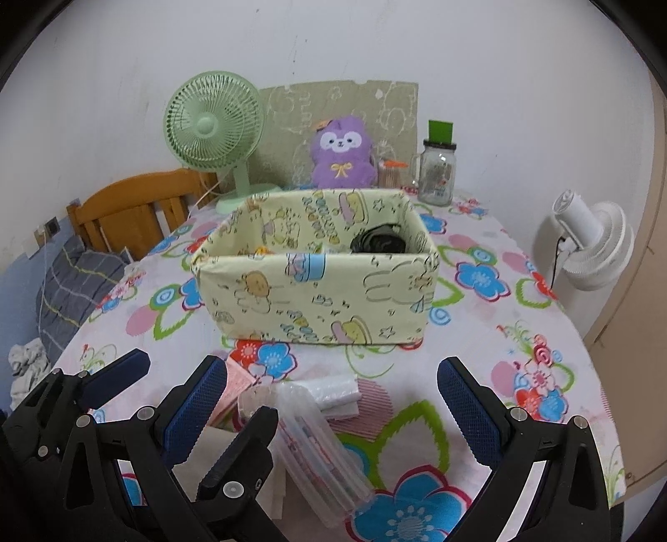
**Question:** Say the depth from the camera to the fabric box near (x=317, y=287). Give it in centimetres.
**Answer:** 18.5

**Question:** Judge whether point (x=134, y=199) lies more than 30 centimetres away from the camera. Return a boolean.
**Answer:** True

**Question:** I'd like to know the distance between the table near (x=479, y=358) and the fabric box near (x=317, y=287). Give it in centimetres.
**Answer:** 16.5

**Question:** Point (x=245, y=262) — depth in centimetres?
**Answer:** 17.6

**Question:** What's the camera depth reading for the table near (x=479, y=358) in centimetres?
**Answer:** 20.5

